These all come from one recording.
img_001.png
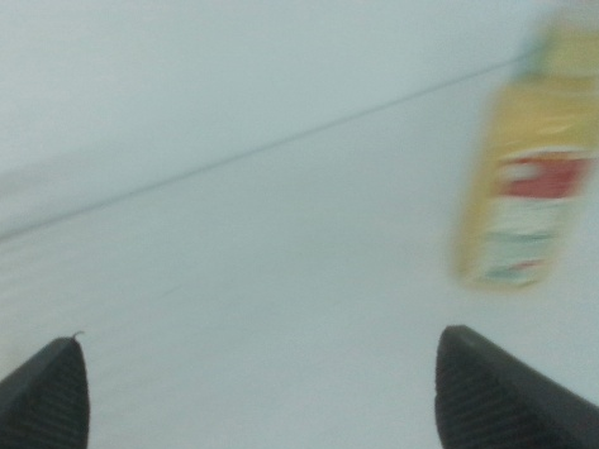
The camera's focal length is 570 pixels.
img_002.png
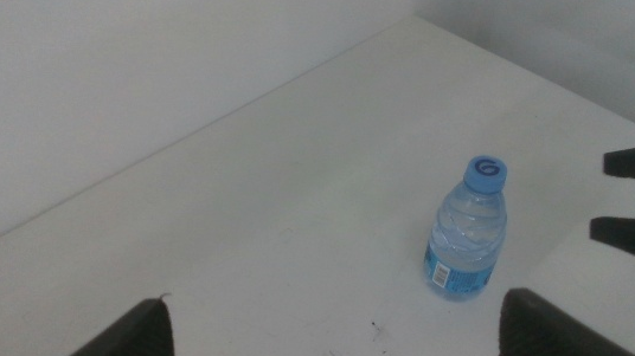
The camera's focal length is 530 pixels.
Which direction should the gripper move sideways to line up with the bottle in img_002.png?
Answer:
Right.
